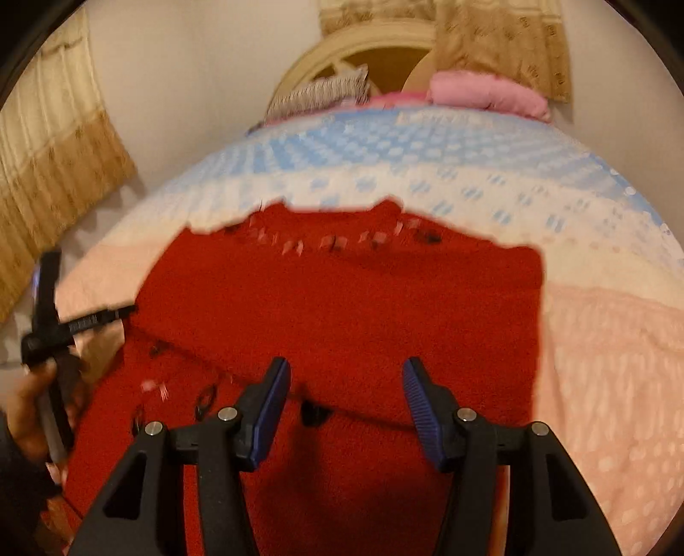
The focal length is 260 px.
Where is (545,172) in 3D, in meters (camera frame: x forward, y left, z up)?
(0.316, -0.347, 0.209)

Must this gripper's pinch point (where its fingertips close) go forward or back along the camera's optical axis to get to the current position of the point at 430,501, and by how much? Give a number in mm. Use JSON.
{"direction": "back", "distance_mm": 42}

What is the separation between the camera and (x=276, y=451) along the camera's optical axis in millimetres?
120

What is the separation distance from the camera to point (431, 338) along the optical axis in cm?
15.4

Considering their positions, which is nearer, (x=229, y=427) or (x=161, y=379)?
(x=229, y=427)

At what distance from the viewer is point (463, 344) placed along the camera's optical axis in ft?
0.474

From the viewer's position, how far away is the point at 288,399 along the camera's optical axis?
0.462 feet

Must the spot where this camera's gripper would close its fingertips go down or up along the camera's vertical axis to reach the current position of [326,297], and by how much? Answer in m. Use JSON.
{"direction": "up", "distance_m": 0.034}

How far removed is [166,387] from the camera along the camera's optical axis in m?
0.153

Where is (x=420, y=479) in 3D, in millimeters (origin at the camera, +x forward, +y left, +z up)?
(97, -36, -86)

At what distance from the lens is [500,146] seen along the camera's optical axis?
41.6 cm

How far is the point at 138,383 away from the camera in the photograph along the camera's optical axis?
15.5 cm

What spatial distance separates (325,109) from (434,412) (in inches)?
59.88

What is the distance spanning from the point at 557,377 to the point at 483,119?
0.866 meters

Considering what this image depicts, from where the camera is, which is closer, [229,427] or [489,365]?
[229,427]

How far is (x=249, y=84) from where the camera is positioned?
1.460 m

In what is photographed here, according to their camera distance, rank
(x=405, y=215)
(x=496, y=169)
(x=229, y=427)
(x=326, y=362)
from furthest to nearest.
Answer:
(x=496, y=169), (x=405, y=215), (x=326, y=362), (x=229, y=427)

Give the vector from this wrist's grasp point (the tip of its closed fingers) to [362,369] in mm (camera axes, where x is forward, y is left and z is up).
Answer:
(18, -10, -7)

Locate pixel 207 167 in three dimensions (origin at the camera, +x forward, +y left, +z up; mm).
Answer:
(765, 487, 452)

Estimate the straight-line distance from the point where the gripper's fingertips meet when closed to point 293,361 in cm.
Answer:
4.4

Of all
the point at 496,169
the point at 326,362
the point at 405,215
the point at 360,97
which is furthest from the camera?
the point at 360,97

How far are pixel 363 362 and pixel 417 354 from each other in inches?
1.28

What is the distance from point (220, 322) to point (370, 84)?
169.5cm

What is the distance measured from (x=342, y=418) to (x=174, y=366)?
0.453ft

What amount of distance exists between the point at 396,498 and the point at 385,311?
4.61 inches

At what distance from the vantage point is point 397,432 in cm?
11.6

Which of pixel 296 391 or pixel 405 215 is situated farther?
pixel 405 215
